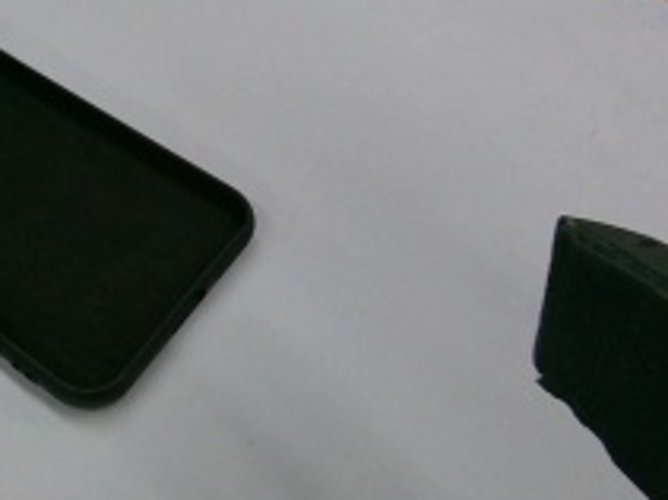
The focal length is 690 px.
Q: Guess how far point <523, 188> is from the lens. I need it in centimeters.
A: About 23.7 cm.
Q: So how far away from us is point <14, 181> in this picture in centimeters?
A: About 19.5 cm.
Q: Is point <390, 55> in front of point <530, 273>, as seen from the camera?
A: No.
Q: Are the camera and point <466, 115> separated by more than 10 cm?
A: Yes.
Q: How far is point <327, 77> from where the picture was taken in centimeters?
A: About 25.0 cm.
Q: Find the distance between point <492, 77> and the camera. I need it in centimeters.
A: About 26.7 cm.
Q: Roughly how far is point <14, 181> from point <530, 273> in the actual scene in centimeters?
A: About 15.7 cm.
